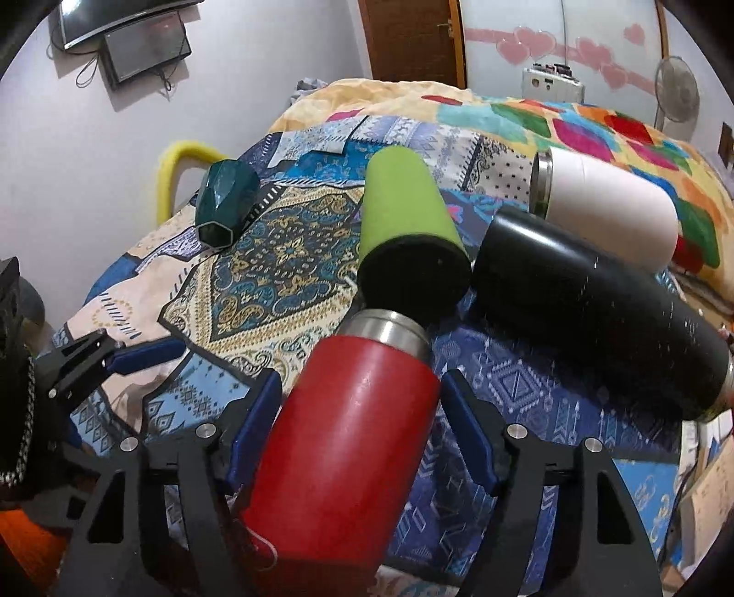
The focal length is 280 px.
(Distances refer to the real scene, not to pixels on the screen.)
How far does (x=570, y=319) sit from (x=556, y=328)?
11 mm

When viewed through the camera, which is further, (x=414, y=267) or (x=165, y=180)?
(x=165, y=180)

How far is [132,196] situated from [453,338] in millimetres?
1294

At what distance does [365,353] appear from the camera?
0.097 meters

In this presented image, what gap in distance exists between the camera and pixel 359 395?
0.088 metres

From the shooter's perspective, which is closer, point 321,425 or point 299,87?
point 321,425

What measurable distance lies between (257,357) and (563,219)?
0.767ft

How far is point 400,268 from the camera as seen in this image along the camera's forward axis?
0.144m

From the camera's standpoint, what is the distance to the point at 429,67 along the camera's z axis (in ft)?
5.872

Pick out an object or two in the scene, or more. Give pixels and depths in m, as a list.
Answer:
- red cup (349,432): 0.080 m
- patterned bedspread (285,257): 0.246 m
- yellow chair (166,177): 0.935 m

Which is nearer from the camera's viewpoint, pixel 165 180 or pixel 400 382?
pixel 400 382

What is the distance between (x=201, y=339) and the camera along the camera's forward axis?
0.197 metres

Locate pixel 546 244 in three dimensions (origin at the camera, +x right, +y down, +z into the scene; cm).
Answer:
(9.6, -3.1, 12.0)

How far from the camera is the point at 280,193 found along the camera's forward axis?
0.335m

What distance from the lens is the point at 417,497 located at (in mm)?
108

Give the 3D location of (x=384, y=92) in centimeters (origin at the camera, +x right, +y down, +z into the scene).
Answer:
(7.3, -59.9, 63.7)

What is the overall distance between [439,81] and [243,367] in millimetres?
2746

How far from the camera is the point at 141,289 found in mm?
266
